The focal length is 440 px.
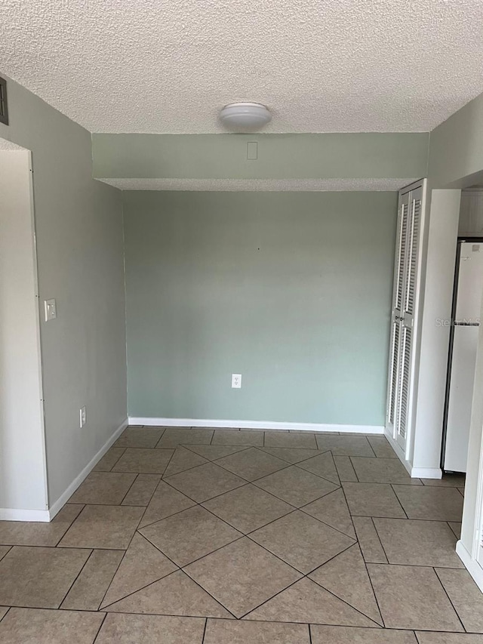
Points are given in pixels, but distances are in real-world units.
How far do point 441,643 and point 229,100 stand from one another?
2563 millimetres

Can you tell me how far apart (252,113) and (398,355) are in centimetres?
203

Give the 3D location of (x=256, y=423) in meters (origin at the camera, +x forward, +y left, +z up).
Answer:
(3.77, -0.13, -0.87)

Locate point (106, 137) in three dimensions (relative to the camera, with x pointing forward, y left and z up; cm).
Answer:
(293, 90, 123)

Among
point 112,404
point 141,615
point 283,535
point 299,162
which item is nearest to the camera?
point 141,615

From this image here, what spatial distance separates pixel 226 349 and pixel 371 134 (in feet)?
6.38

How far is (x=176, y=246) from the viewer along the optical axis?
361 centimetres

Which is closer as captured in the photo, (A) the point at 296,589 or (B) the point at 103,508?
(A) the point at 296,589

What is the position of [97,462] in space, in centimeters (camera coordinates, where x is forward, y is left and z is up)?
(313, 102, -100)

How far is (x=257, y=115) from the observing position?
234cm

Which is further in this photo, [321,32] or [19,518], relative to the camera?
[19,518]

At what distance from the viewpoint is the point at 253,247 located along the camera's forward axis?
357cm

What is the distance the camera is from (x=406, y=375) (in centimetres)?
312

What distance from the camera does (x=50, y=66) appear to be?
1.85 m

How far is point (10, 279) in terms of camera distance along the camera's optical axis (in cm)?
224

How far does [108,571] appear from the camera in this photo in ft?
6.68

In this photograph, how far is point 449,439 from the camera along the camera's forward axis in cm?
291

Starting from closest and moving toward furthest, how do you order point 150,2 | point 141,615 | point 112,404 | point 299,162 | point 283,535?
1. point 150,2
2. point 141,615
3. point 283,535
4. point 299,162
5. point 112,404

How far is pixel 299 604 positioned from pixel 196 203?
2.80m

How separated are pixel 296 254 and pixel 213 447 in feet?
5.46

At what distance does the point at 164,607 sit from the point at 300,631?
0.56 metres

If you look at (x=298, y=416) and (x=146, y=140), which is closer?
(x=146, y=140)

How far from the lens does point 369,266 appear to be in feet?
11.6
